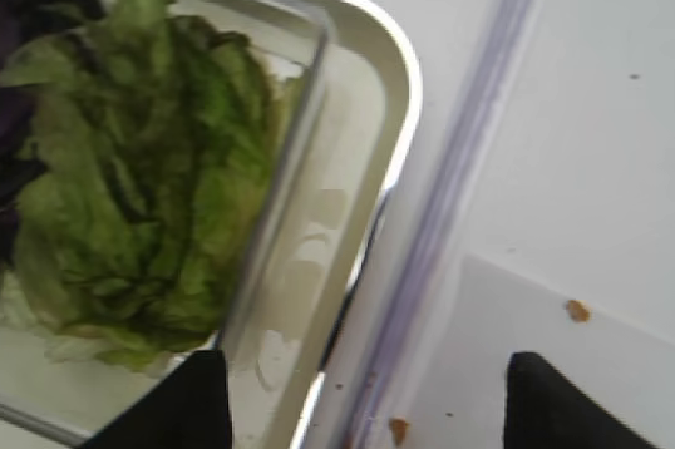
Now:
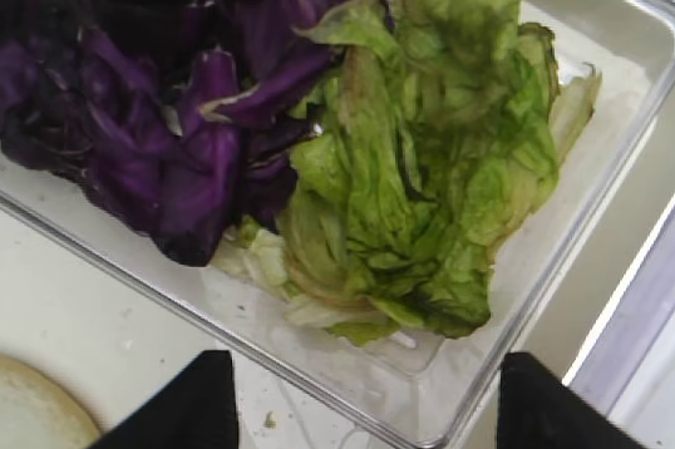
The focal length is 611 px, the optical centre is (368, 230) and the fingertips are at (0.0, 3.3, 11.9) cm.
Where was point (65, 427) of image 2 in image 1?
out of view
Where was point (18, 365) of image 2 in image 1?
out of view
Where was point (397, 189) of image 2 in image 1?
[113, 215]
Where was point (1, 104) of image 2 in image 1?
out of view
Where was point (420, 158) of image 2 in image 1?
[141, 180]
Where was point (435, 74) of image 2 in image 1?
[121, 99]
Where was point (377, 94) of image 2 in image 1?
[73, 126]
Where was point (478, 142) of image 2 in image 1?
[182, 156]
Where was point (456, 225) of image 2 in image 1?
[181, 239]
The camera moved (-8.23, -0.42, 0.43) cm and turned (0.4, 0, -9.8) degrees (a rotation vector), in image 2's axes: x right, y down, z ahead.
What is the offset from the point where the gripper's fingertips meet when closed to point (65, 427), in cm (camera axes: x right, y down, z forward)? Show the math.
Same point in image 1: out of view, so can't triangulate
Depth ≈ 20.3 cm
Right of the camera ≈ -9.9 cm
Down from the camera ≈ 6.5 cm
Offset = (right, down, depth) − fingertips = (-9.9, 6.5, 20.3) − (0.0, 3.3, 11.9) = (-9.9, 3.2, 8.4) cm
Between the fingers? no
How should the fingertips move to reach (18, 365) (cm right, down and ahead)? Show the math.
Same point in image 1: out of view, so can't triangulate
Depth ≈ 21.0 cm
Right of the camera = (x − centre x) × depth / focal length = (18 − 368) × 21.0 / 611 = -12.0 cm
Down from the camera = (y − centre y) × depth / focal length = (365 − 230) × 21.0 / 611 = 4.6 cm
Offset = (right, down, depth) − fingertips = (-12.0, 4.6, 21.0) − (0.0, 3.3, 11.9) = (-12.0, 1.3, 9.1) cm
Between the fingers? no
